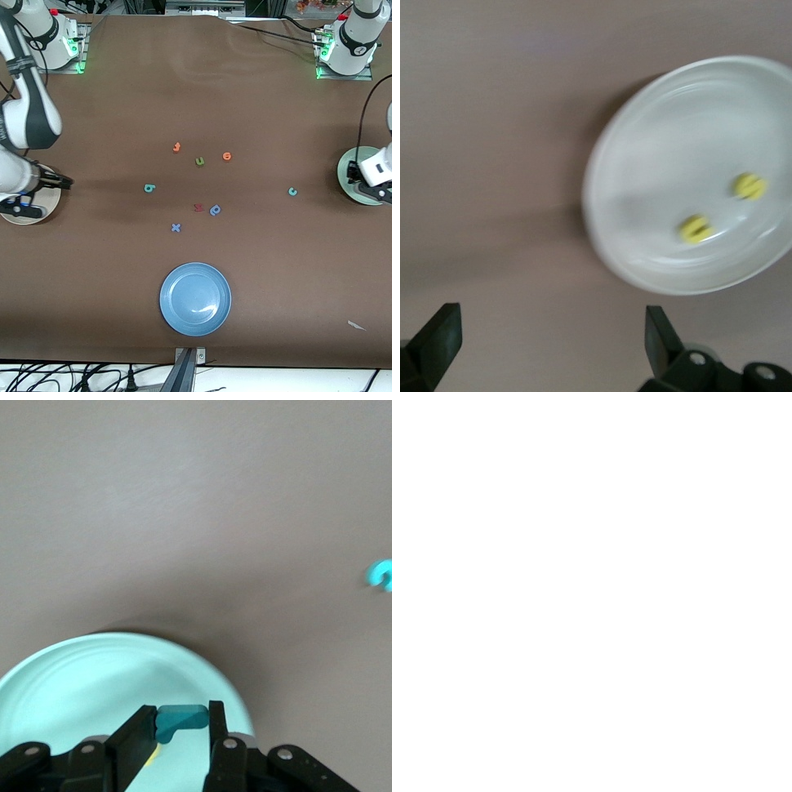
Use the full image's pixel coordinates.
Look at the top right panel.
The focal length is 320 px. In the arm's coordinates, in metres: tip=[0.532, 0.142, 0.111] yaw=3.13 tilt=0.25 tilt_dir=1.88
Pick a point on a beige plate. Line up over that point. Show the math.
Beige plate: pixel (706, 171)
Going straight down, the gripper lands at: (551, 220)
Error right in the picture ≈ 0.130 m
Error up in the picture ≈ 0.042 m
Picture right, in the arm's axes = (cos(yaw), sin(yaw)) = (cos(3.13), sin(3.13)) = (-1.000, 0.012)
Picture up, in the arm's axes = (-sin(yaw), cos(yaw)) = (-0.012, -1.000)
Move = error right · picture right + error up · picture up = 0.130 · (-1.000, 0.012) + 0.042 · (-0.012, -1.000) = (-0.131, -0.040) m
Target = tip + move = (0.532, 0.142) + (-0.131, -0.040) = (0.401, 0.102) m
Length of the move = √((-0.131)² + (-0.040)²) = 0.137 m
Lined up before the move (within 0.02 m)? 0.137 ≥ 0.02, so no
